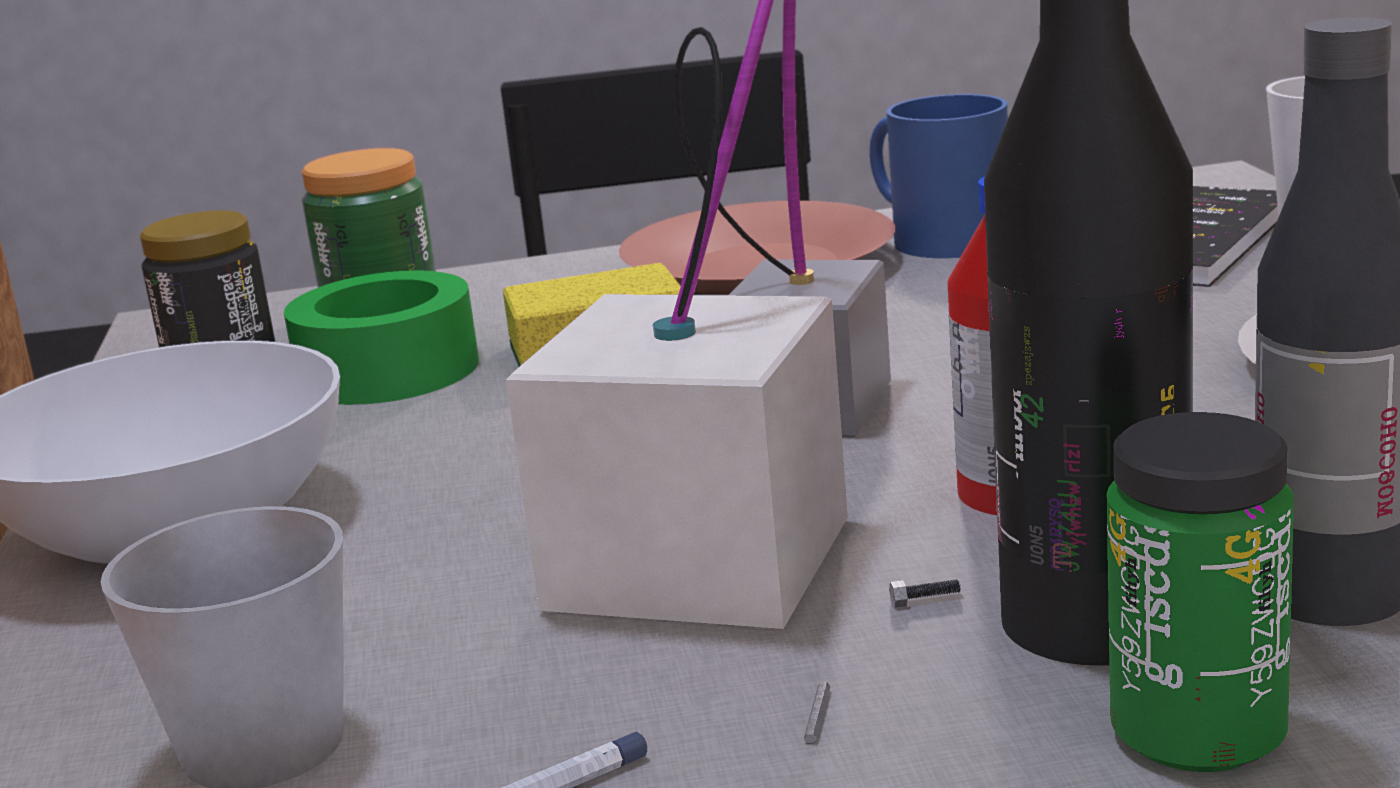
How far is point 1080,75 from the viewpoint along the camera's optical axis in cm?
62.3

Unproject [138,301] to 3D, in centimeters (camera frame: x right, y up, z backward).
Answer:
(-144.0, 23.7, -452.4)

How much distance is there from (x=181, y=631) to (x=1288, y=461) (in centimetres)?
42.0

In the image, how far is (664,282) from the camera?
108.4 cm

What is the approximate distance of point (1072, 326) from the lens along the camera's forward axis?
63.9 cm

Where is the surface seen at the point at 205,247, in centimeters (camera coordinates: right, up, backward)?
(-28.9, 8.6, -103.1)

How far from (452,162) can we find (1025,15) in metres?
1.499

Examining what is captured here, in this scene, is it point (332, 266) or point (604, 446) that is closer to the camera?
point (604, 446)

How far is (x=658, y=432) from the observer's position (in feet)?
2.358

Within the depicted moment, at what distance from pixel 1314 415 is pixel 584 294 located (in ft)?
1.681

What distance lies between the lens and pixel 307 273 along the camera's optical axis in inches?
178.64

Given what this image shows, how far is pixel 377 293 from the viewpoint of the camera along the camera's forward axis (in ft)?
3.675

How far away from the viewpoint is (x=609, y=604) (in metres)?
0.757

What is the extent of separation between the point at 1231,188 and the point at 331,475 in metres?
0.680

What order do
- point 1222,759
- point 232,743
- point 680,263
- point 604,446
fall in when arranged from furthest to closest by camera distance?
point 680,263, point 604,446, point 232,743, point 1222,759

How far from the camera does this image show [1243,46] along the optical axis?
454.6 cm
